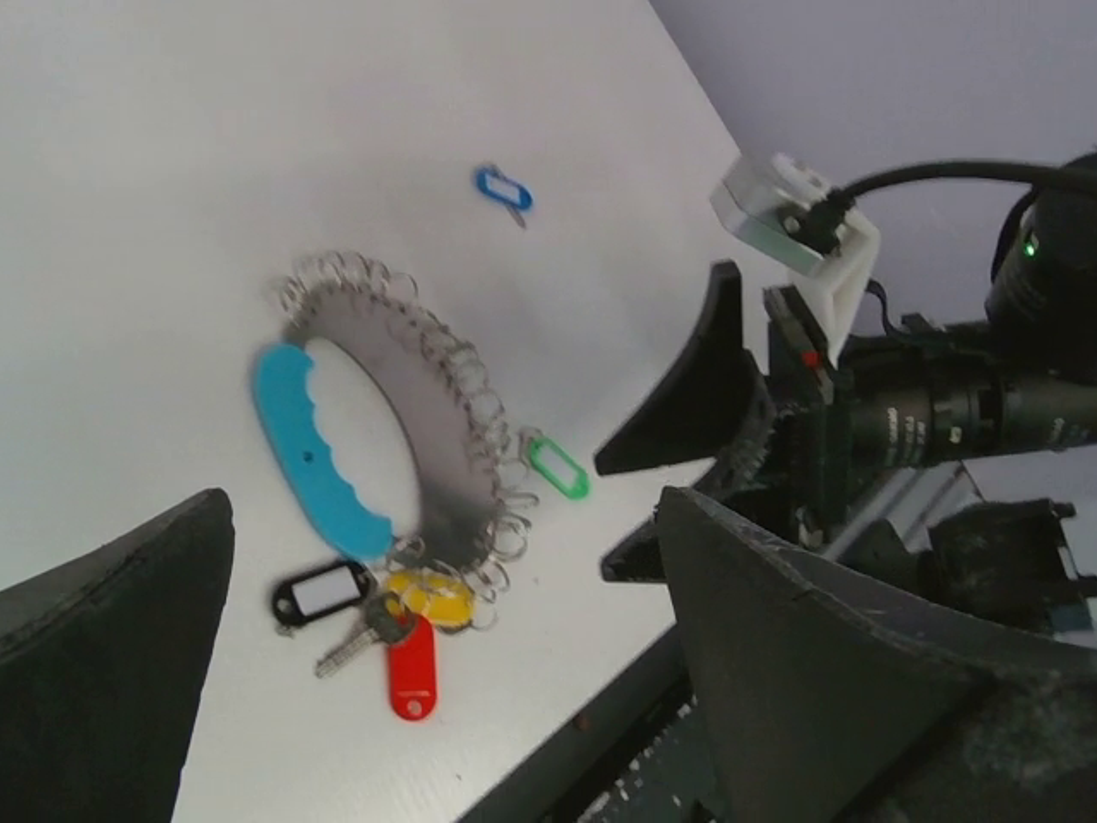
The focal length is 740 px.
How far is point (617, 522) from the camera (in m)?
0.46
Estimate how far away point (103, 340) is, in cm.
32.7
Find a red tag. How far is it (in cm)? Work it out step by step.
Pixel: (410, 655)
Opposite edges: (412, 633), (412, 720)
Span in the image = 720 − 633 = 87 px
Actual span ≈ 3.9 cm
Distance from the camera = focal length × actual span ÷ span in the image = 740 × 3.9 ÷ 87 = 33.2 cm
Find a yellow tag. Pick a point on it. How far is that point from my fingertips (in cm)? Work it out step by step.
Where the fingertips would meet: pixel (444, 503), depth ≈ 14.9 cm
Yellow tag: pixel (436, 595), depth ≈ 36.3 cm
Ahead = object depth − fingertip depth = 36.3 − 14.9 = 21.4 cm
Right of the fingertips ≈ -0.7 cm
Down from the fingertips ≈ 7.0 cm
Total distance = √(ahead² + right² + down²) = √(21.4² + (-0.7)² + 7.0²) = 22.5 cm
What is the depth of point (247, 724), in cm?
30.0
